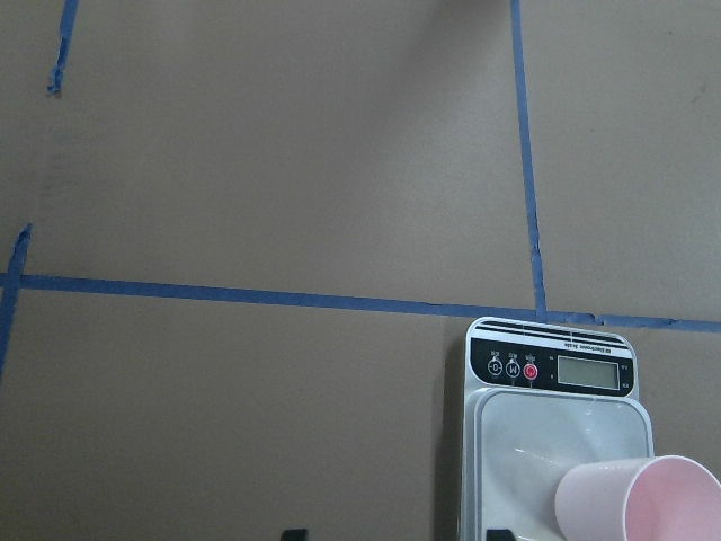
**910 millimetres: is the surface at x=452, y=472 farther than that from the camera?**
nope

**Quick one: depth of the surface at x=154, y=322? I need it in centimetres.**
about 37.0 centimetres

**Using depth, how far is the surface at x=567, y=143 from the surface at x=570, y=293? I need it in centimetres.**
about 14.6 centimetres

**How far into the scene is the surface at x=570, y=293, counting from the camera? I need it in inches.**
about 17.8 inches

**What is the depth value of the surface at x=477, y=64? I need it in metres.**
about 0.494 metres

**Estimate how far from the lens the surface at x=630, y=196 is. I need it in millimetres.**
about 494 millimetres

